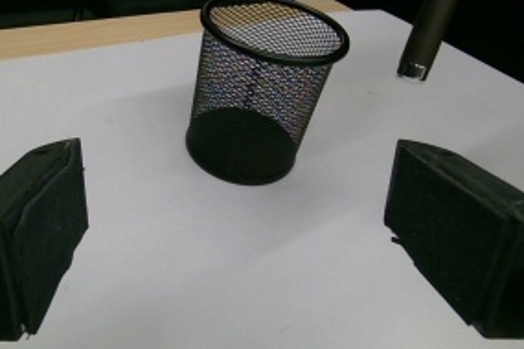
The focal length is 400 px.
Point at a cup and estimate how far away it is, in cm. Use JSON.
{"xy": [269, 74], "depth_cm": 21.6}
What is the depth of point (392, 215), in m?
0.102
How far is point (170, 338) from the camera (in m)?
0.189
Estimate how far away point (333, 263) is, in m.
0.237
